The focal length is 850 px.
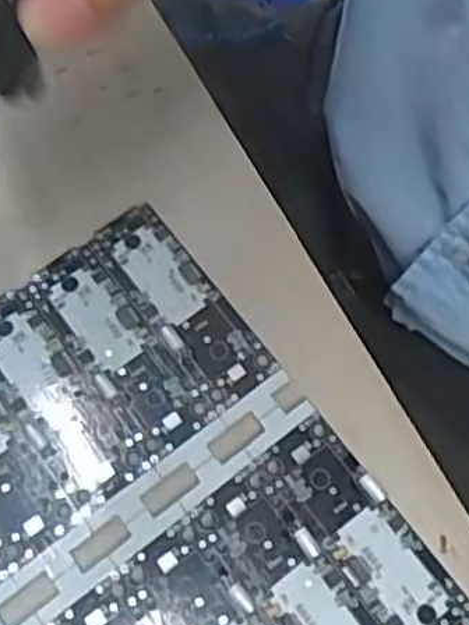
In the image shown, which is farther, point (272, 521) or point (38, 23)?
point (272, 521)

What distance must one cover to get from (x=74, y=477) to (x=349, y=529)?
0.297 feet

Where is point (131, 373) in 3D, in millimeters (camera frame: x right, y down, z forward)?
(-35, 21, 293)

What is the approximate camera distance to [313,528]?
28.2 centimetres

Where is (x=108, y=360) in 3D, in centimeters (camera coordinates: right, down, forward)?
(-4.4, 1.6, 29.3)

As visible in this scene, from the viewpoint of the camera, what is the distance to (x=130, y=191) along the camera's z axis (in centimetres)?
33.0

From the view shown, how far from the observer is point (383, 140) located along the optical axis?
0.407 meters

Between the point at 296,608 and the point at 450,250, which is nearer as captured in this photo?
the point at 296,608

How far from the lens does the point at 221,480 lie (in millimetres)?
285

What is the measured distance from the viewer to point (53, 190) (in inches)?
12.48

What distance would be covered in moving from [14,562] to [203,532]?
0.060m

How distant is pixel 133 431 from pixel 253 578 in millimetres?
60

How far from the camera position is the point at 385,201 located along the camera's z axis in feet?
1.411

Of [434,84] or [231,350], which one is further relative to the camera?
[434,84]

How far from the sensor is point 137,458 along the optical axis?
0.285 meters

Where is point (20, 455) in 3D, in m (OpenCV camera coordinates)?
(-0.071, 0.047, 0.281)

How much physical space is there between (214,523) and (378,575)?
0.054 meters

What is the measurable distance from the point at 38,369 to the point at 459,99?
203 mm

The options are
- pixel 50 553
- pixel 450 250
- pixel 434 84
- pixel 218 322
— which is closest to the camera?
pixel 50 553

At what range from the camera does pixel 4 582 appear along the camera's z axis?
26.9 centimetres

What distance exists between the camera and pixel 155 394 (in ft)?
0.957

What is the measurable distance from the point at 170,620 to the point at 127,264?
0.118 m

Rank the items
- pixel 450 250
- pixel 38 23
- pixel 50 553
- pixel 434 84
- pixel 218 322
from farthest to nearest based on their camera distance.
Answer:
1. pixel 450 250
2. pixel 434 84
3. pixel 218 322
4. pixel 50 553
5. pixel 38 23
